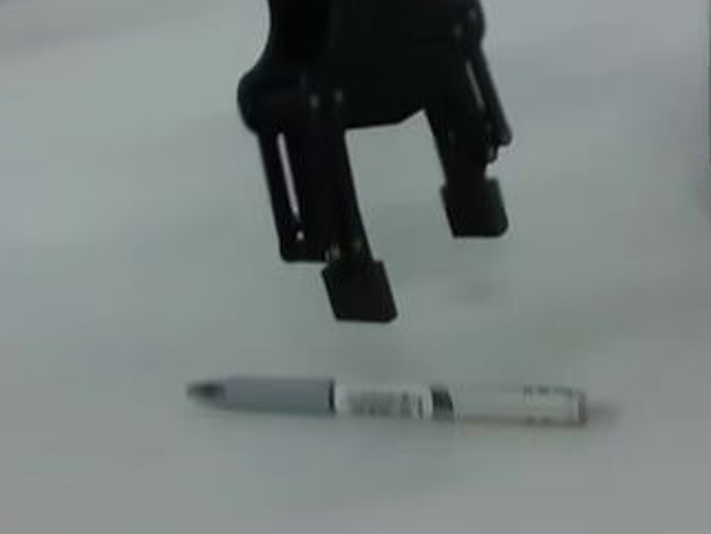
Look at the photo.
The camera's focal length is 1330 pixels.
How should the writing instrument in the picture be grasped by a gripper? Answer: It should be grasped gently around the middle of its barrel, with the fingers closing across its width.
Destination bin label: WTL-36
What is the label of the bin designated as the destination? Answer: WTL-36
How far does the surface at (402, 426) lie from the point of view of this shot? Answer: 44.9 centimetres
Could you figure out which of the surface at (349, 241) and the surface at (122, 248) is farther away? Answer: The surface at (122, 248)
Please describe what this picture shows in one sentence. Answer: A black two-fingered robotic gripper is positioned near a pen that lies on a plain, pale surface.
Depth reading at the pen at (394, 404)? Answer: 45.2 centimetres
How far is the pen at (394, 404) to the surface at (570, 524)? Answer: 7.7 centimetres
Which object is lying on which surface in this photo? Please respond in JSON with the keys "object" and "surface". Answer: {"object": "pen", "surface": "pale, plain surface"}
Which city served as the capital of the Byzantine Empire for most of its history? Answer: Constantinople served as the capital of the Byzantine Empire for most of its history.
